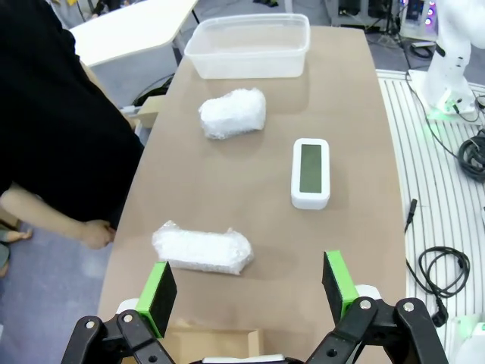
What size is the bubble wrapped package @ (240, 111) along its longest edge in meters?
0.149 m
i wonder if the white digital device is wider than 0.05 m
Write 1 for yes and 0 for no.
1
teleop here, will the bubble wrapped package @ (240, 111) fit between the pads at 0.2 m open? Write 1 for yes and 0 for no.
1
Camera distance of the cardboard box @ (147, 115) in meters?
1.717 m
